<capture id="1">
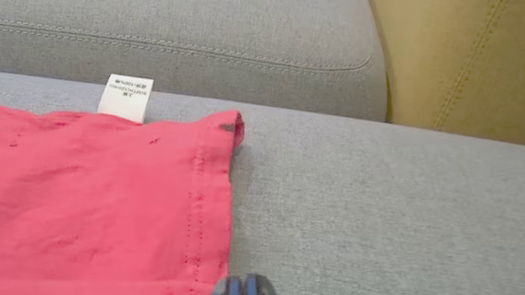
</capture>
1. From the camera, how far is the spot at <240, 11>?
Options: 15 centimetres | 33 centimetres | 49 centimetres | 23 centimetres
49 centimetres
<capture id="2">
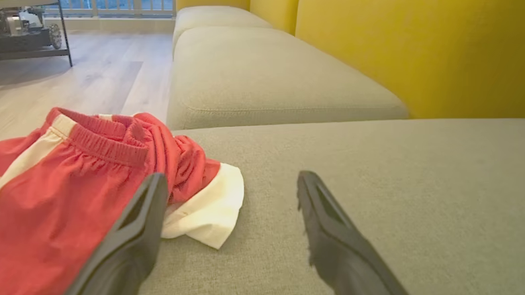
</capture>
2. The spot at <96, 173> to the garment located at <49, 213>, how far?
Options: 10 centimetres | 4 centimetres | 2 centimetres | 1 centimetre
4 centimetres
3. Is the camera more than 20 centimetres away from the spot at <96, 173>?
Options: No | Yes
Yes
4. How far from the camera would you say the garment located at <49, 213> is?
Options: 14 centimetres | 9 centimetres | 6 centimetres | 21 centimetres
21 centimetres
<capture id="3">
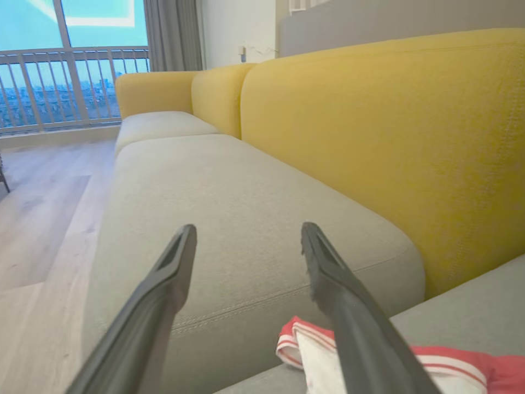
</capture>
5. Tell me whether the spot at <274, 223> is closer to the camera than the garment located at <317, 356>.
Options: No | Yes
No
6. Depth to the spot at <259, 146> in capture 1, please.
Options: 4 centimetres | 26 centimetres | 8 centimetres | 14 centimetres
26 centimetres
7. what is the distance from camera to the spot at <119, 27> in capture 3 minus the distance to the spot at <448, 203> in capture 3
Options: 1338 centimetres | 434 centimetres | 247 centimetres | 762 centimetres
247 centimetres
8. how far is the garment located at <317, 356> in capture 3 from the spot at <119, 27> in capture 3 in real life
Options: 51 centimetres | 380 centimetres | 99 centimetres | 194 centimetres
380 centimetres
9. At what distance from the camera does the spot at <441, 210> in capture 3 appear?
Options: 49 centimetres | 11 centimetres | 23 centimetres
49 centimetres
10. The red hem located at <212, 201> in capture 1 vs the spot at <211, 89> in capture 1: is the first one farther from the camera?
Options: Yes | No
No
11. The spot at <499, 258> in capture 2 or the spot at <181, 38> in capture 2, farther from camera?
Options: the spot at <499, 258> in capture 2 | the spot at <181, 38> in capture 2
the spot at <181, 38> in capture 2
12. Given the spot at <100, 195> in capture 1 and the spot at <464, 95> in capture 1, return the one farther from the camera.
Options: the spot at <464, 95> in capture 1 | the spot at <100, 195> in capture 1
the spot at <464, 95> in capture 1
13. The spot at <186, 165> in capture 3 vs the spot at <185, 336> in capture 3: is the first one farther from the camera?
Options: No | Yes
Yes
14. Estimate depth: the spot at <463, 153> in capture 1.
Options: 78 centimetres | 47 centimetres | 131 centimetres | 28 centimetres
28 centimetres
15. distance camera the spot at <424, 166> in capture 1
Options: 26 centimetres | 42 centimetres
26 centimetres
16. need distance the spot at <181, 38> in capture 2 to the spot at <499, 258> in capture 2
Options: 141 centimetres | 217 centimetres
141 centimetres
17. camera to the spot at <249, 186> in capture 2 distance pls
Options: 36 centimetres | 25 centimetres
36 centimetres
